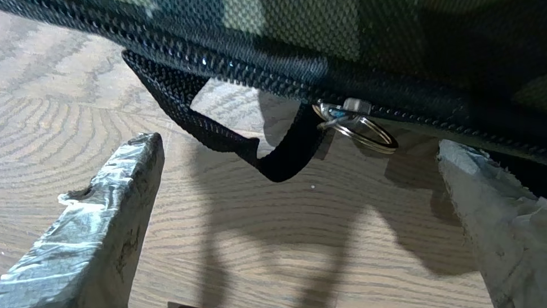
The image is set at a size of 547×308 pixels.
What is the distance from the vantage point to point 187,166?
282 mm

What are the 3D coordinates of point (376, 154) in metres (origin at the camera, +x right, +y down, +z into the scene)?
(0.070, 0.001, 0.247)

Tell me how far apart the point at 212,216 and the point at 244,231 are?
0.029 meters

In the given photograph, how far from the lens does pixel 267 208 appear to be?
28.1cm

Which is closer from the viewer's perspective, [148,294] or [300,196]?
[300,196]

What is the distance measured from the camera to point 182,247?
31.3 centimetres

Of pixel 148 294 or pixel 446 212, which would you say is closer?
pixel 446 212

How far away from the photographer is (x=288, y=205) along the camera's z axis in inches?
10.85

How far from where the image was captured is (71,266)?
2.62 inches

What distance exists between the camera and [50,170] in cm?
31.4

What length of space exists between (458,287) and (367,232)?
8.4 centimetres

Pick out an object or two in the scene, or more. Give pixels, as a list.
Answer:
- zipper ring [361,128]

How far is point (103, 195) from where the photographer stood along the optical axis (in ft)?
0.274

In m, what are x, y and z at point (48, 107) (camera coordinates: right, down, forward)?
(-0.182, -0.037, 0.290)

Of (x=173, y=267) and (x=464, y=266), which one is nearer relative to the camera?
(x=464, y=266)

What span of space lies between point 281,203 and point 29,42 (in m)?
0.226

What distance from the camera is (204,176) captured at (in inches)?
11.11

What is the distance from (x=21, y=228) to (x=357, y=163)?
0.328 m
